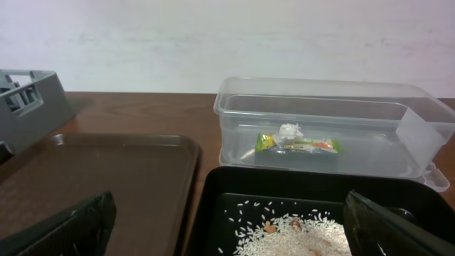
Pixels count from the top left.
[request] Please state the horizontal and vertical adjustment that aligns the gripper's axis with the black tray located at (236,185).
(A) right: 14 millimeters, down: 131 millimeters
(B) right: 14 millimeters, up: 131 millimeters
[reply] A
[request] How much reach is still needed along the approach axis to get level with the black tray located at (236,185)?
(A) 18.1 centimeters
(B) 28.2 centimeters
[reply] A
